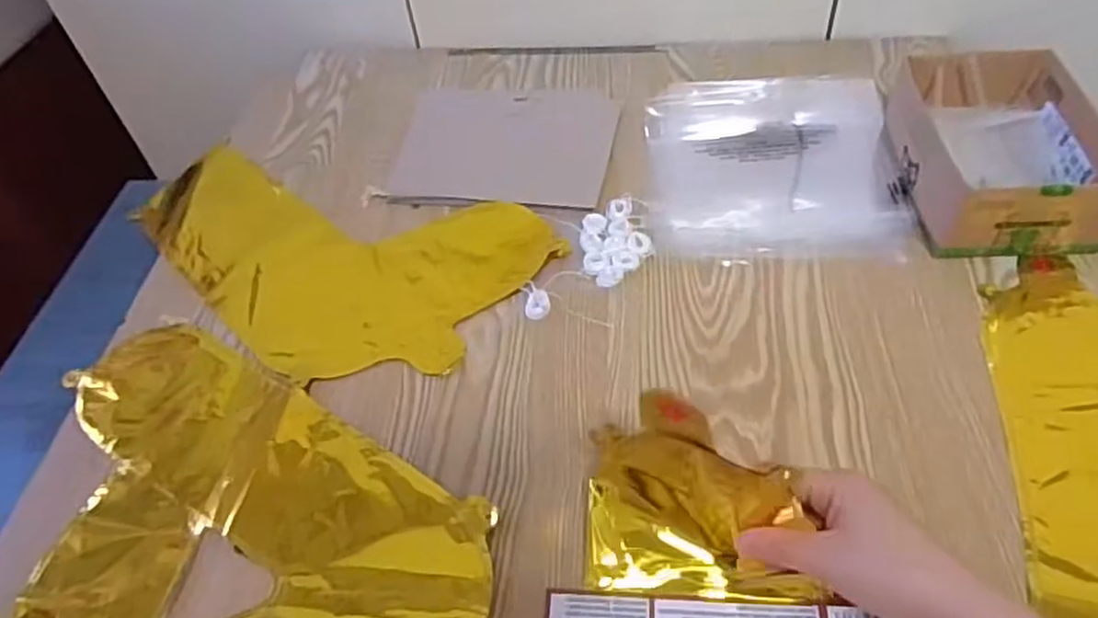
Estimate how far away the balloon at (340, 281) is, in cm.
63.7
